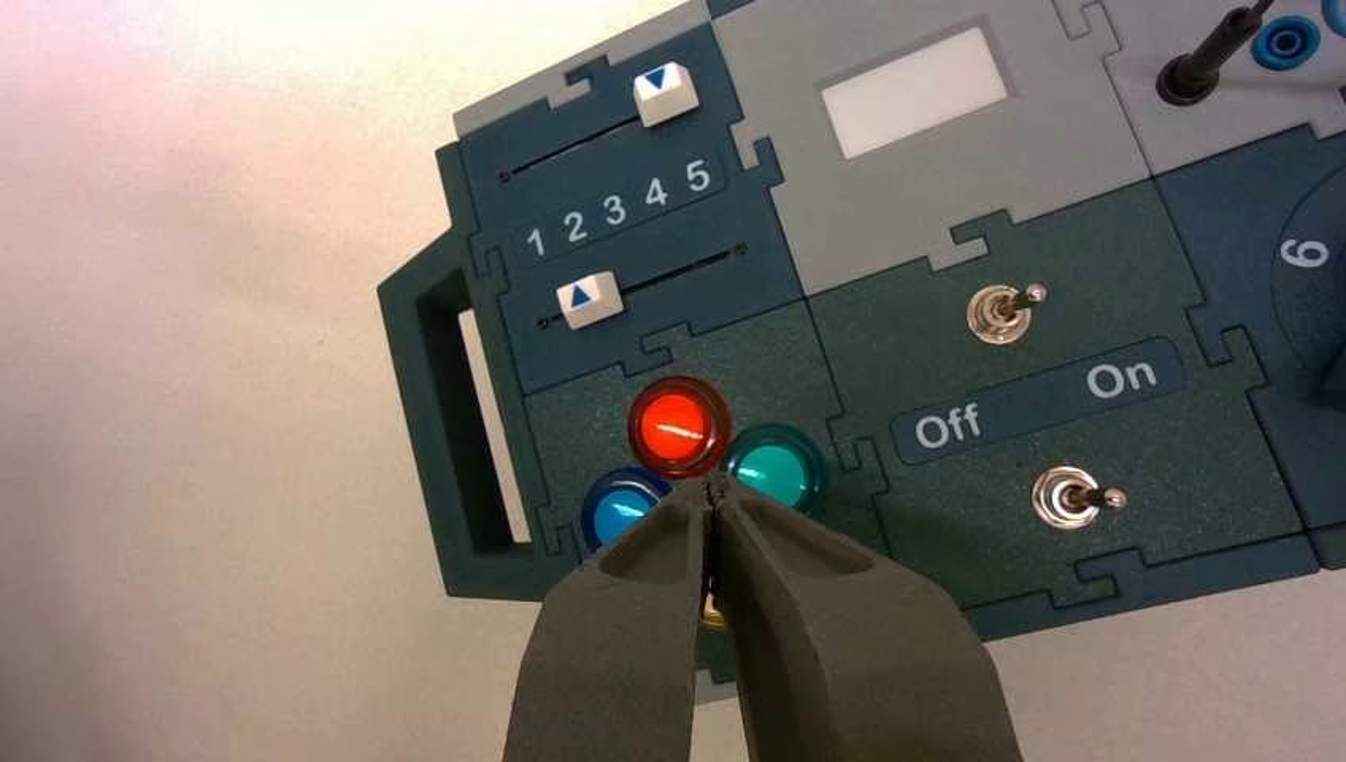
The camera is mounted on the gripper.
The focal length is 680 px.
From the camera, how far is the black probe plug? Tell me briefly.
From the viewpoint of this photo, the black probe plug is 17 cm away.
